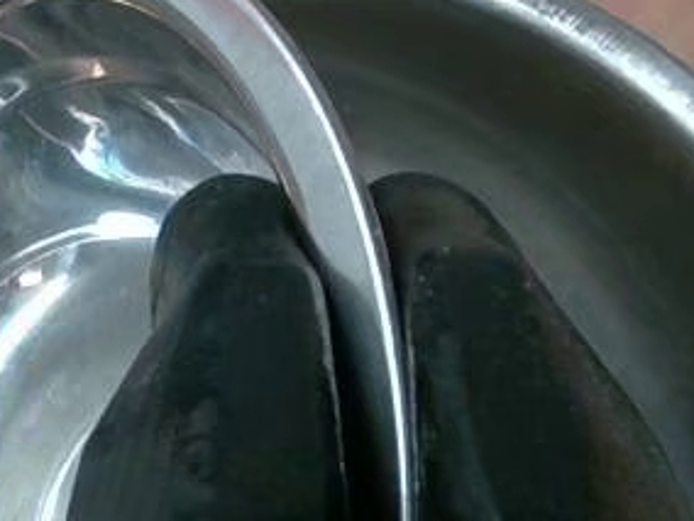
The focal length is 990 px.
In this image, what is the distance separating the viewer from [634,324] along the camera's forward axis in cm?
12.8

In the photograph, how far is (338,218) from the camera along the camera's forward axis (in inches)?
3.03

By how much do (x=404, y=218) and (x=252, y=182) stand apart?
14 mm

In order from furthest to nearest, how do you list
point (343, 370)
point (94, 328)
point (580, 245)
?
point (94, 328) > point (580, 245) > point (343, 370)

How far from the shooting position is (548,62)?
12.3 centimetres

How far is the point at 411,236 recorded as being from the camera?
0.260 feet

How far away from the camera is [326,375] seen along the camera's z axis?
0.208 ft

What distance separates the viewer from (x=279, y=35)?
0.295ft

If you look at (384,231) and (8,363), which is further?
(8,363)

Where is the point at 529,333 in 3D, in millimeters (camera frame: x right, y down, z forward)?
(12, 5, 67)

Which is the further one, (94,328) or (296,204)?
(94,328)

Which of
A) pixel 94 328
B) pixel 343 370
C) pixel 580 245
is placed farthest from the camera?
pixel 94 328

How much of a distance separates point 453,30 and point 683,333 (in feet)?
0.162

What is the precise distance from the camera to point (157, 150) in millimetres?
147

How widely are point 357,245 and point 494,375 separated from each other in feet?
0.054

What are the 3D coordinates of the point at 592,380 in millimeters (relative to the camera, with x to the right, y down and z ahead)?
(15, 8, 65)

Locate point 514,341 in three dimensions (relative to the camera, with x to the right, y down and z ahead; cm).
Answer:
(1.1, 0.5, 6.6)

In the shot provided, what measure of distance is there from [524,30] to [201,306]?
7.2 cm

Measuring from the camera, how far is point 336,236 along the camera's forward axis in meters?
0.077

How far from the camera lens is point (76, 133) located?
0.152 m

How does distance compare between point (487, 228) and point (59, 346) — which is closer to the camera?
point (487, 228)
